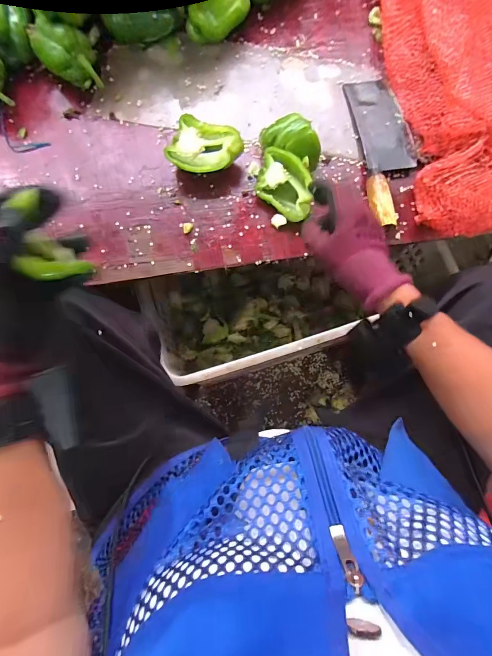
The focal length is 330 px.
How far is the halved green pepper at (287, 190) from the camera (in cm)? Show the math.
Opposite edges: (287, 151), (287, 221)
True span parallel to the image plane ≈ 10.1 cm
Span in pixels = 221 − 151 = 70 px
Depth = focal length × true span ÷ span in pixels = 330 × 10.1 ÷ 70 = 47.6 cm
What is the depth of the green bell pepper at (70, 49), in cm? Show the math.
Opposite edges: (28, 38), (103, 83)
True span parallel to the image plane ≈ 13.3 cm
Span in pixels = √((103 − 28)² + (83 − 38)²) = 87 px
Depth = focal length × true span ÷ span in pixels = 330 × 13.3 ÷ 87 = 50.4 cm
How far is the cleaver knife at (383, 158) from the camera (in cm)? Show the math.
Opposite edges: (363, 81), (396, 225)
True span parallel to the image plane ≈ 22.3 cm
Span in pixels = √((396 − 363)² + (225 − 81)²) = 148 px
Depth = focal length × true span ÷ span in pixels = 330 × 22.3 ÷ 148 = 49.7 cm
